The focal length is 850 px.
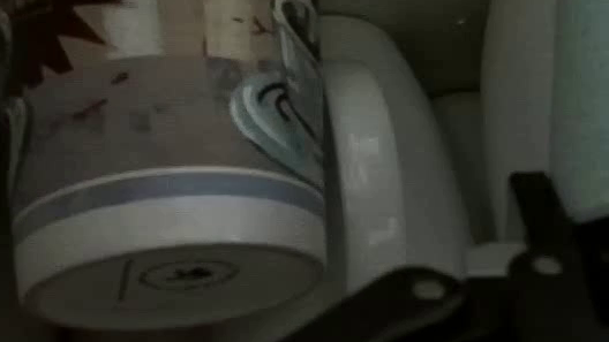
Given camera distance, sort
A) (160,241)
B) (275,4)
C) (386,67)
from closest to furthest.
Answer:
(160,241) < (275,4) < (386,67)

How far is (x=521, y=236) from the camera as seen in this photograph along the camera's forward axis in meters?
0.145

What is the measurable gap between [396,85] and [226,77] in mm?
109

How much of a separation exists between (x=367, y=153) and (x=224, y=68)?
0.052 m

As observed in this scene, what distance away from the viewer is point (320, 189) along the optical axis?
209 mm

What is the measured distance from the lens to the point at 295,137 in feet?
0.661

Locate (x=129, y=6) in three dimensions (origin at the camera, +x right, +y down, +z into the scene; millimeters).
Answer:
(-38, -37, 193)

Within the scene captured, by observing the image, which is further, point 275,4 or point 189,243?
point 275,4

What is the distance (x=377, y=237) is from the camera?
0.222 metres

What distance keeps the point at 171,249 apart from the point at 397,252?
6.5 cm

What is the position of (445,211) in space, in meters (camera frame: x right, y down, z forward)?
(0.044, 0.013, 0.262)

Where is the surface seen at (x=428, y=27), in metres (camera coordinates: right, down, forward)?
(0.049, -0.057, 0.331)

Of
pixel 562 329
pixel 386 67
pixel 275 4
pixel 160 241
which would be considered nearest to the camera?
pixel 562 329

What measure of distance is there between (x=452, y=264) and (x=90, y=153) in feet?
0.365

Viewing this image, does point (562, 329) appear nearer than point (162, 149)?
Yes

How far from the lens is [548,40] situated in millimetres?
273

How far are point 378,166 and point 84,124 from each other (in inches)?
3.04

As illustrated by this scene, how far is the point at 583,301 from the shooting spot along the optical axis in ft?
0.370

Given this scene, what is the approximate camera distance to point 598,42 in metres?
0.138

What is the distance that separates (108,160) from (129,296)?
0.038 meters

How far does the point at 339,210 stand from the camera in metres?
0.221

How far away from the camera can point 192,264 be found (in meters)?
0.192

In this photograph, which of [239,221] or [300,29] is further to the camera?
[300,29]
